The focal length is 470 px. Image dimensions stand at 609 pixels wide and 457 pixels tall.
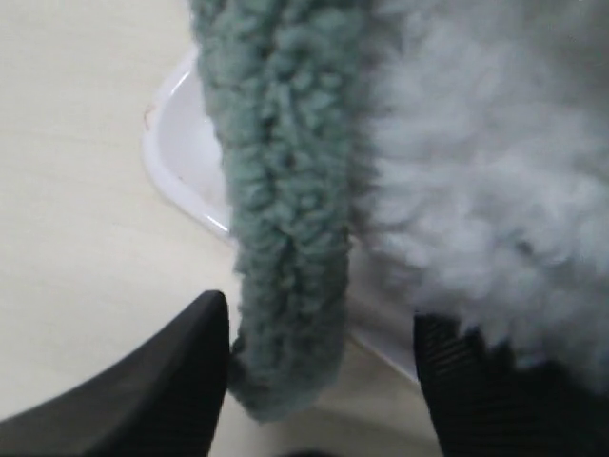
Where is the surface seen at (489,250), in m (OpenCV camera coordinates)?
(0.026, 0.006, 0.065)

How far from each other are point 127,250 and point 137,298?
0.69 inches

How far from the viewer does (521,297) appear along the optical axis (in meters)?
0.066

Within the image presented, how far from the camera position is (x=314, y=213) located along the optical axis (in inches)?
2.77

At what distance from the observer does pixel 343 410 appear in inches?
5.38

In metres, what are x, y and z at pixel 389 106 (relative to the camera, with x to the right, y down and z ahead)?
(0.012, -0.014, 0.063)

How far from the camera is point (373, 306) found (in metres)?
0.141

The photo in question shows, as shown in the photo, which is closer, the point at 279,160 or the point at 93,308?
the point at 279,160

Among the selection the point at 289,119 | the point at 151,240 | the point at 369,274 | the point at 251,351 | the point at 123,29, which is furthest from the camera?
the point at 123,29

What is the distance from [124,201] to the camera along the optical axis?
0.565 ft

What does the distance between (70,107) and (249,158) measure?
15.5cm

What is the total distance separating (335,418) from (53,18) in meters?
0.199

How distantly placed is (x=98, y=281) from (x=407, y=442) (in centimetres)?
11.3

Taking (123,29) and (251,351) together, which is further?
(123,29)

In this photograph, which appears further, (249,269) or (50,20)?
(50,20)

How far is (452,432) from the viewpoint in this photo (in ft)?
0.306

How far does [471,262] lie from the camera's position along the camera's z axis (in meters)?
0.067

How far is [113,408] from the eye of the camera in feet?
0.211

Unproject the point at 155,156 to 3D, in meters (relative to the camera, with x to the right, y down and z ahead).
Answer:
(-0.054, -0.020, 0.173)

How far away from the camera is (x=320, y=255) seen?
0.250 ft

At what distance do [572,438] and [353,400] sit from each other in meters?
0.091

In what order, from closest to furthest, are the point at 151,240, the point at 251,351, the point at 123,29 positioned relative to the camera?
1. the point at 251,351
2. the point at 151,240
3. the point at 123,29

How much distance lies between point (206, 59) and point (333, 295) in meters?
0.047
